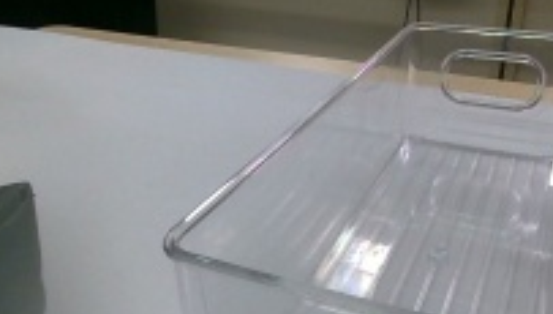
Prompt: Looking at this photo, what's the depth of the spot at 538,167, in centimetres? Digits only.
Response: 33.7

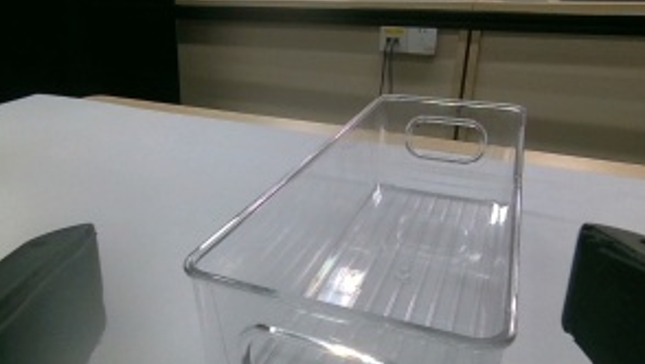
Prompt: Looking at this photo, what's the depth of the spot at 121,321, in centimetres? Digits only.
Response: 23.3

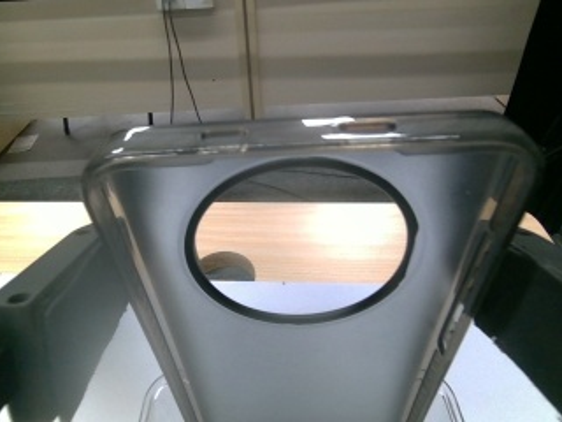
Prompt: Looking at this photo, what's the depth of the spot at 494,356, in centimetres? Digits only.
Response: 21.2

